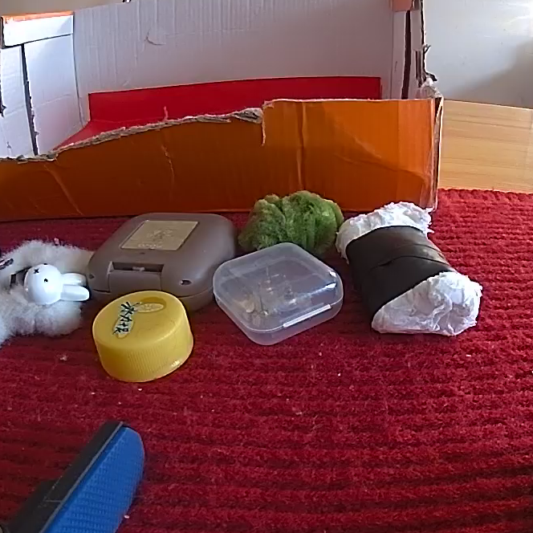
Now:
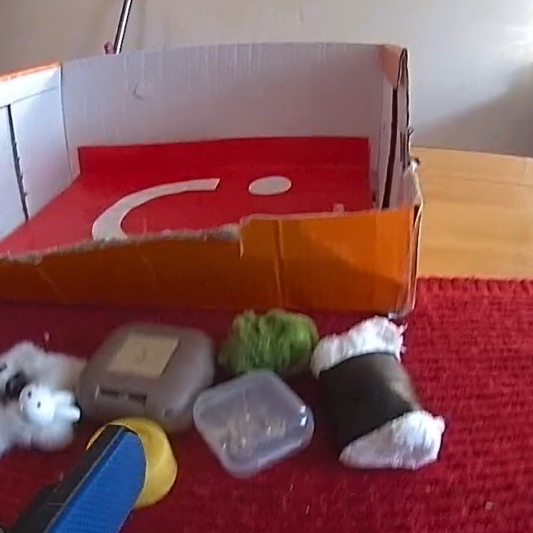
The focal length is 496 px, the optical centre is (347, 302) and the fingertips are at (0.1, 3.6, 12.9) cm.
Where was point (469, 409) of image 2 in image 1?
[502, 290]
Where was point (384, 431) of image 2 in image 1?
[420, 289]
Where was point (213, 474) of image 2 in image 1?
[234, 345]
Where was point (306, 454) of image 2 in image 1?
[335, 323]
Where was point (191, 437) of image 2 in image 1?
[209, 311]
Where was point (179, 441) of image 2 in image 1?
[196, 316]
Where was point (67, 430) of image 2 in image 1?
[74, 312]
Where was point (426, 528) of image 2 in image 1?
[471, 392]
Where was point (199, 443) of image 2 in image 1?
[218, 316]
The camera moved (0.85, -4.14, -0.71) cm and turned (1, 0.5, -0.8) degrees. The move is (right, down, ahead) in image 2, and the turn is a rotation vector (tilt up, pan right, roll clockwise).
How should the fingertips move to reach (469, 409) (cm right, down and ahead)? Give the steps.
In image 1: (502, 290)
Lens distortion: small
With the camera's turn undone = (502, 290) rotated by (-1, -0.5, 0.8) degrees = (497, 301)
Shift in y = 301 - 409 = -108 px
Pixels from centre = 301 - 302 = -1 px
Depth = (focal length * move down - pixels from centre * move ahead) / shift = (496 * (-4.14) - (-1) * (-0.71)) / (-108) = (-2053.44 - 0.71) / (-108) = -2054.15 / (-108) = 19.0 cm
Right of the camera: about 4.9 cm
Down from the camera: about 4.3 cm
From the fingertips = (right, down, depth) - fingertips = (4.9, 4.3, 19.0) - (0.1, 3.6, 12.9) = (4.8, 0.7, 6.1) cm
Between the fingers? no
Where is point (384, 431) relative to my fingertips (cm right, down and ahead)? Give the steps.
In image 1: (420, 289)
Lens distortion: small
With the camera's turn undone = (420, 289) rotated by (-1, -0.5, 0.8) degrees = (416, 299)
Shift in y = 299 - 431 = -132 px
Pixels from centre = 299 - 302 = -3 px
Depth = (focal length * move down - pixels from centre * move ahead) / shift = (496 * (-4.14) - (-3) * (-0.71)) / (-132) = (-2053.44 - 2.13) / (-132) = -2055.57 / (-132) = 15.6 cm
Right of the camera = (x - centre x) * depth / focal length = (384 - 347) * 15.6 / 496 = 1.2 cm
Down from the camera = (y - centre y) * depth / focal length = (431 - 302) * 15.6 / 496 = 4.1 cm
From the fingertips = (right, down, depth) - fingertips = (1.2, 4.1, 15.6) - (0.1, 3.6, 12.9) = (1.1, 0.5, 2.7) cm
Between the fingers? no
